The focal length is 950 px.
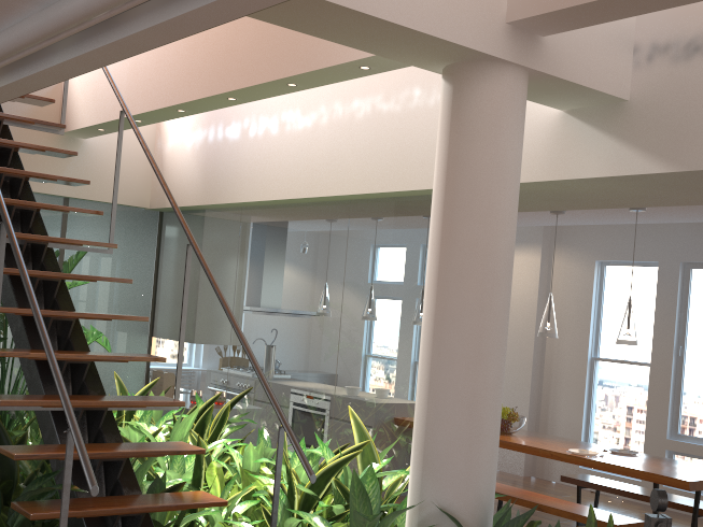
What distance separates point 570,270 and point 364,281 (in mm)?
5142

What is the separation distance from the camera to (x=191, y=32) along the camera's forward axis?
2.36m

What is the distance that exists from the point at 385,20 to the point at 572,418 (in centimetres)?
744

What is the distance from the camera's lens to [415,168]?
4953mm

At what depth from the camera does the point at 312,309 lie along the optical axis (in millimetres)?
5786

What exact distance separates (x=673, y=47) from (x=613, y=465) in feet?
11.9

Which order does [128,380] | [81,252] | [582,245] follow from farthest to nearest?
[582,245] > [128,380] > [81,252]

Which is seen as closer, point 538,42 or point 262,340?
point 538,42

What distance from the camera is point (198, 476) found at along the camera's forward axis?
14.0ft

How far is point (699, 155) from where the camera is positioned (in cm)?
368

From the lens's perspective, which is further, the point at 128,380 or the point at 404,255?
the point at 128,380

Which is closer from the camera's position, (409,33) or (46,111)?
(409,33)

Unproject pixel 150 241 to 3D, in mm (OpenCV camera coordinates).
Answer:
(-1563, -170, 7409)

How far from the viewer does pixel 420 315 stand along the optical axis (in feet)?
16.5

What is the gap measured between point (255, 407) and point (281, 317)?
0.63 meters

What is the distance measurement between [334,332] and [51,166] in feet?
8.62

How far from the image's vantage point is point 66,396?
9.79 feet

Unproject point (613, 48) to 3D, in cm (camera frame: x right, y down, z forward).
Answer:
(105, -86, 388)

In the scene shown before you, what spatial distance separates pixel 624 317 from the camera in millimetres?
6799

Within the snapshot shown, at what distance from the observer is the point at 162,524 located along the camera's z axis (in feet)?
12.3

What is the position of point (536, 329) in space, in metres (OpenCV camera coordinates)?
(1.98, 0.71, 10.20)

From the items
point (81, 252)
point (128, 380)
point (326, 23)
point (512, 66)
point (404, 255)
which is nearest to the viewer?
point (326, 23)

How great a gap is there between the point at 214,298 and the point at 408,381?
6.94ft
